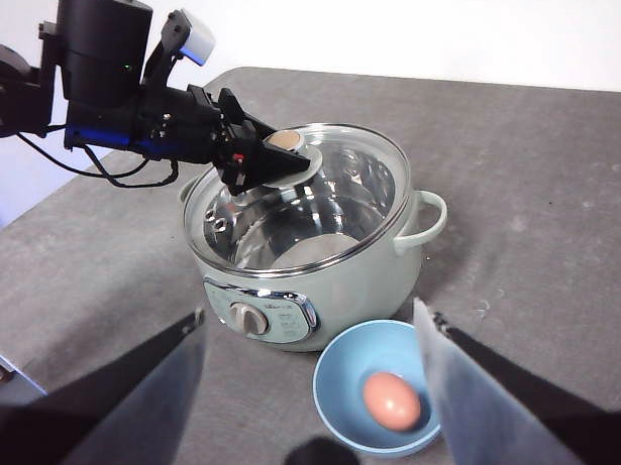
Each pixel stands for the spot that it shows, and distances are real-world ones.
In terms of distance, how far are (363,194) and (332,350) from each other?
0.192 meters

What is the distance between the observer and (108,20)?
1.030 ft

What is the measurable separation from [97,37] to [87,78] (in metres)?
0.030

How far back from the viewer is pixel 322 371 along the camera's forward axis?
0.403m

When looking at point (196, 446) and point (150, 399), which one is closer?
point (150, 399)

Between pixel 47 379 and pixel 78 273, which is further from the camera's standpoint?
pixel 78 273

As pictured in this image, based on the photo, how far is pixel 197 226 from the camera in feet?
1.507

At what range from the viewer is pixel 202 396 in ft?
1.541

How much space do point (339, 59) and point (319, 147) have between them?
0.502 meters

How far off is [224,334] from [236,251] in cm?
10.2

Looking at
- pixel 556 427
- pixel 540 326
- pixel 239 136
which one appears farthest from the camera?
pixel 540 326

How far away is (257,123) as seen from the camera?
419 millimetres

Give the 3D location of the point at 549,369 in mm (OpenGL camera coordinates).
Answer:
(217, -125, -413)

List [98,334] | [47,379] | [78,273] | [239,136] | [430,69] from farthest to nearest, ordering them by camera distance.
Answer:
1. [430,69]
2. [78,273]
3. [98,334]
4. [47,379]
5. [239,136]

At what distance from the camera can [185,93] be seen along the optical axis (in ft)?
1.237

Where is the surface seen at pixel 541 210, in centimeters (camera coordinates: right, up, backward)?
(28.3, 2.7, -55.7)

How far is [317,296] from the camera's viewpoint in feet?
1.304

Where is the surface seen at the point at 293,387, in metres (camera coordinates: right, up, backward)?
(-0.017, -0.156, -0.456)

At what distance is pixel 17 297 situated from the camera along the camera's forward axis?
0.646 meters

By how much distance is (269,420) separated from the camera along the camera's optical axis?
43.6cm

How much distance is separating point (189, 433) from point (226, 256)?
17.4 centimetres

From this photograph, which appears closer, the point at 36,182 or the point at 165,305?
the point at 165,305

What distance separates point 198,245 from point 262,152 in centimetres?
11.3
